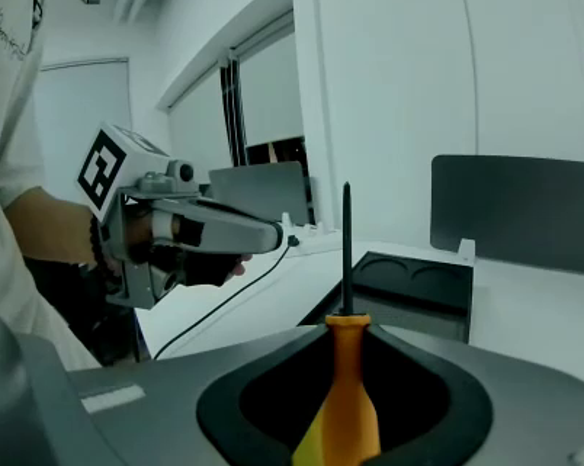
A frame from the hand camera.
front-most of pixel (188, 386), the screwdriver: Pixel (188, 386)
